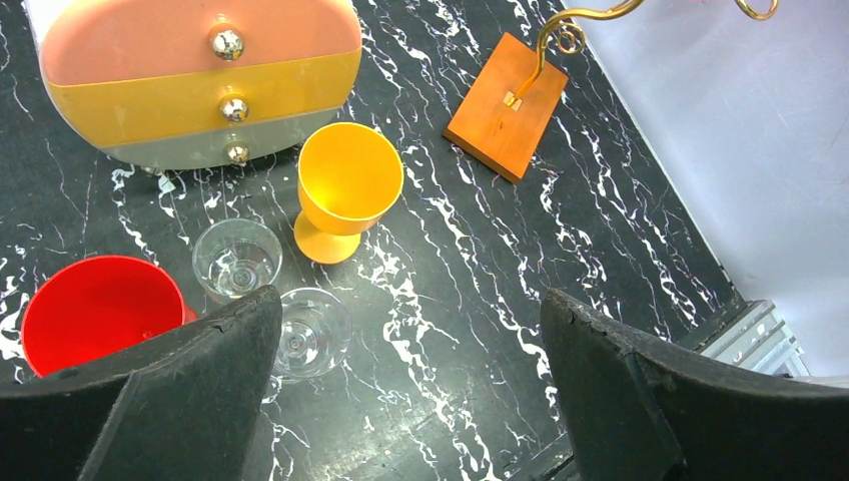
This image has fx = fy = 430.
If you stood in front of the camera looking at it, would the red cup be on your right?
Yes.
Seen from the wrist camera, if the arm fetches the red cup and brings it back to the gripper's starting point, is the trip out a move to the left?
Yes.
